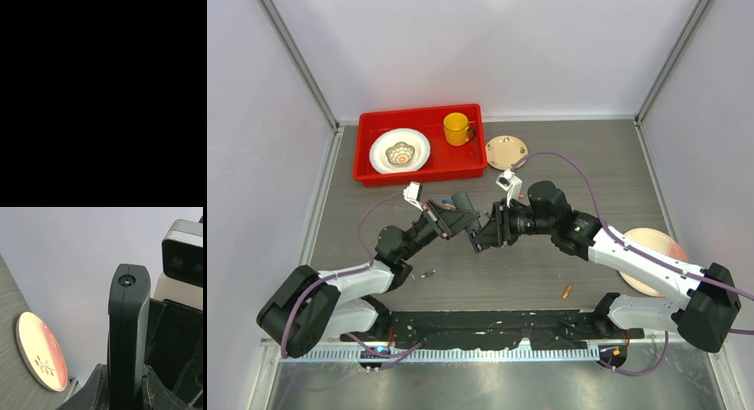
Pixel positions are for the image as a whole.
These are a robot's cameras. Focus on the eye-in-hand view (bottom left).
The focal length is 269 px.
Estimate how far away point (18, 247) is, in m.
0.717
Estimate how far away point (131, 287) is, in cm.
9.3
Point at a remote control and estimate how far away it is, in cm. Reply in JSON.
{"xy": [128, 322], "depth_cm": 8.9}
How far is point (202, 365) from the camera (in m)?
0.185
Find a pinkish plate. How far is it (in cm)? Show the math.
Position in the image: (42, 350)
Edges: (23, 313), (58, 391)
Apparent size = sqrt((58 - 23)^2 + (391 - 313)^2) = 85 px
Actual size: about 20.2 cm
Depth = focal length * actual size / apparent size = 269 * 20.2 / 85 = 63.9 cm
